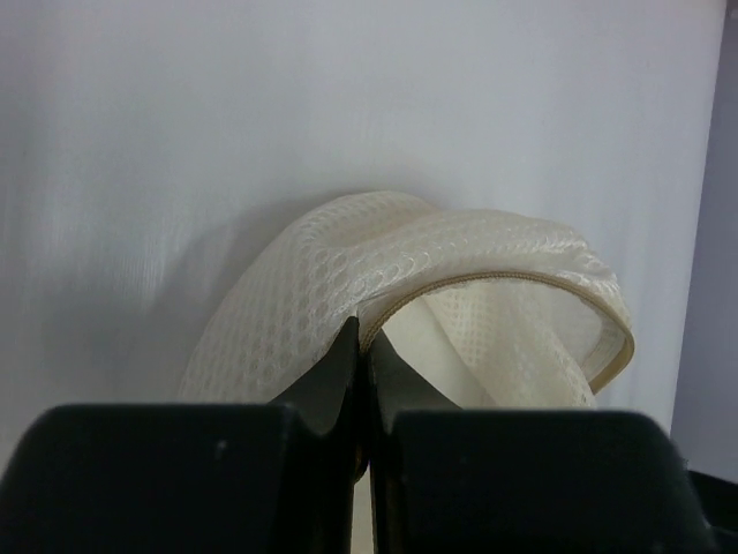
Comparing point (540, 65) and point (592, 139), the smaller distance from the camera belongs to point (540, 65).
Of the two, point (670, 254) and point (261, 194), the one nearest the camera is point (261, 194).
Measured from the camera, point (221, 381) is 12 centimetres away.
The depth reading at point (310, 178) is 15 centimetres.
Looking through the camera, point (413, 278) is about 13 centimetres away.
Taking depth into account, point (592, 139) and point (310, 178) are 24 centimetres apart.
